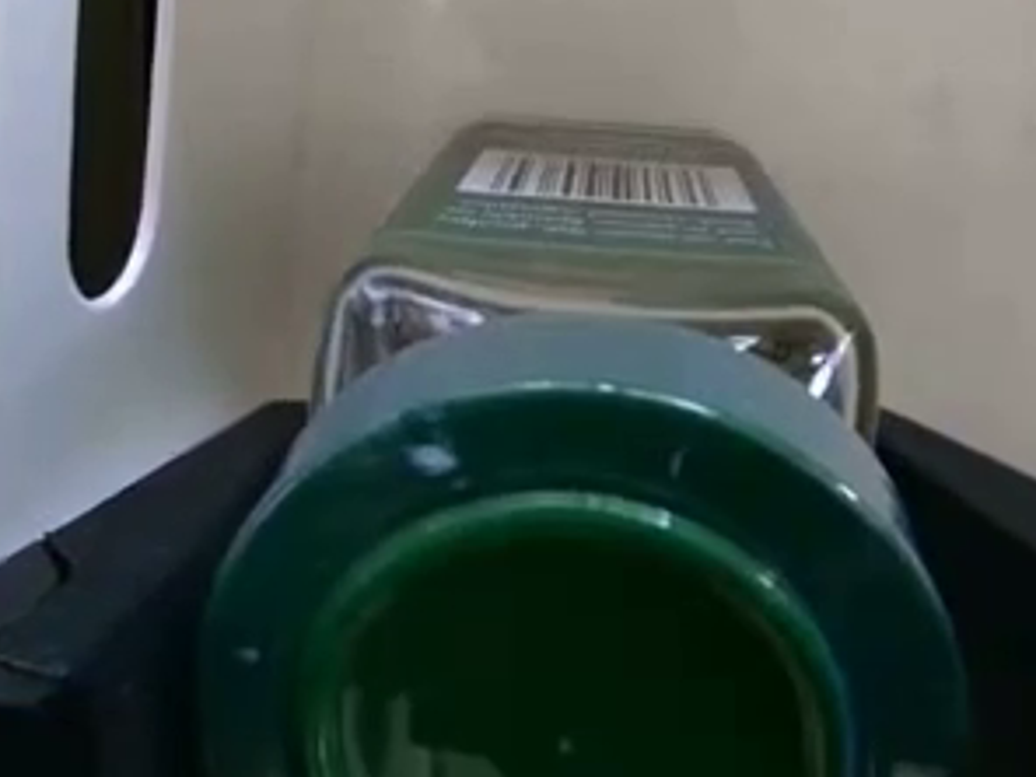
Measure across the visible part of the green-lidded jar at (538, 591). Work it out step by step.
Actual size ≈ 4.0 cm
Opposite edges: (218, 591), (932, 591)
Size in the image = 932 - 218 = 714 px
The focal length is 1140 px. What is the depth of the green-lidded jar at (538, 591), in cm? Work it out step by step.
Distance from the camera = focal length * actual size / size in the image = 1140 * 4.0 / 714 = 6.4 cm
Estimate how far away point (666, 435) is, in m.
0.061
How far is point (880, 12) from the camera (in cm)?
15.4
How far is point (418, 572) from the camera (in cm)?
6.2
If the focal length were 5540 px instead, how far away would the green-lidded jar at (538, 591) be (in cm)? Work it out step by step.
Distance from the camera = focal length * actual size / size in the image = 5540 * 4.0 / 714 = 31.0 cm
